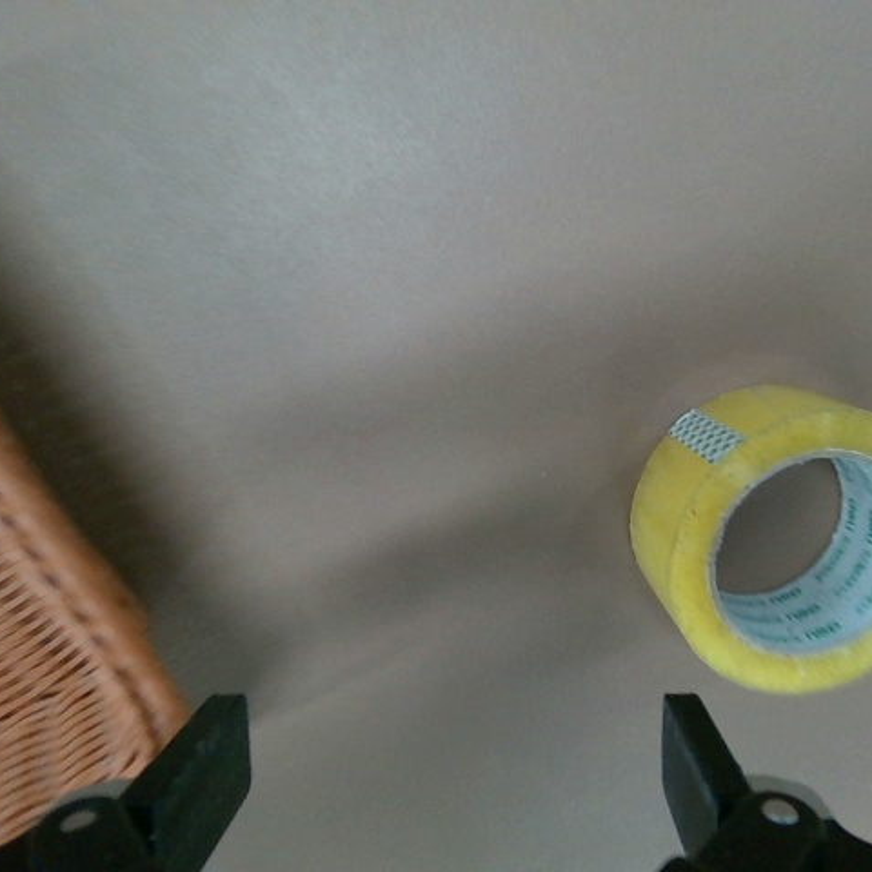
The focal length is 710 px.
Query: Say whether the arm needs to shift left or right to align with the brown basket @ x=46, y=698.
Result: Hmm, left.
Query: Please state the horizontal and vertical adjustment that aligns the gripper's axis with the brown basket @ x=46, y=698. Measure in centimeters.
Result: Shift 16.5 cm left and 4.5 cm down.
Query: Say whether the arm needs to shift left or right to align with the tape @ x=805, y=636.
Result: Hmm, right.
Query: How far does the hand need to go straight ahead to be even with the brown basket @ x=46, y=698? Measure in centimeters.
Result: Approx. 10.1 cm.
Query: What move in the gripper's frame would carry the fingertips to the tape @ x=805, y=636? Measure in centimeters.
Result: Go 12.9 cm right, 2.3 cm down and 10.9 cm forward.
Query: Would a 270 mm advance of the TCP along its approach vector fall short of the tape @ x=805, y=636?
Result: no
